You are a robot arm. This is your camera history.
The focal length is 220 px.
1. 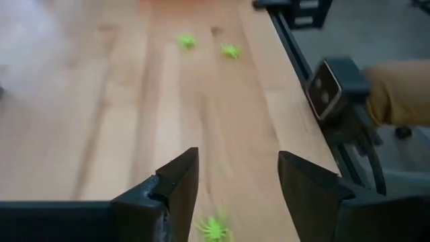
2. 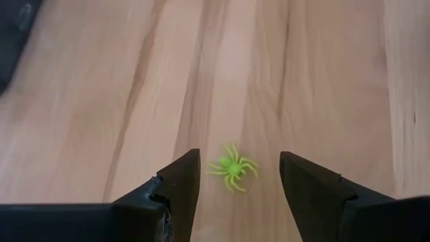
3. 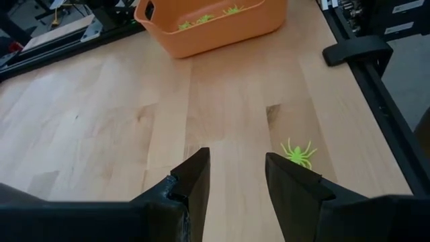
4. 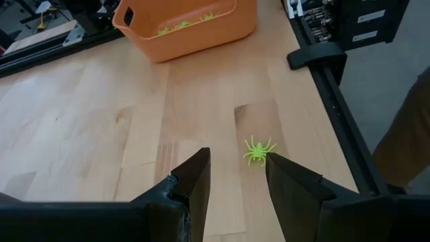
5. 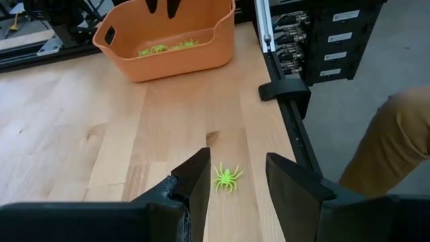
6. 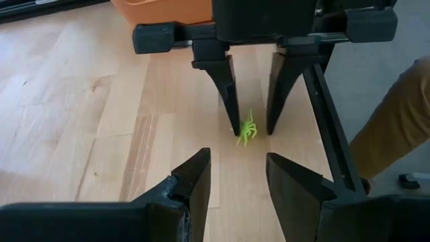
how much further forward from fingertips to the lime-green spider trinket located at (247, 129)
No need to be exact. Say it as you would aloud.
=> ninety-eight millimetres
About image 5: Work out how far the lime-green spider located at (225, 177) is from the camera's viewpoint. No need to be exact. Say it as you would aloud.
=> two hundred eighteen millimetres
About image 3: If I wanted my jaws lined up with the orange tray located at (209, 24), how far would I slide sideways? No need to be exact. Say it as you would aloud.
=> left by twenty-one millimetres
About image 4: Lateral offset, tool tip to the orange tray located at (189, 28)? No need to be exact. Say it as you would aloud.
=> left by forty-eight millimetres
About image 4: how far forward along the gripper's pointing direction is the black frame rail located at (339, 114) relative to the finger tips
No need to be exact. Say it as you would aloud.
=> one hundred six millimetres
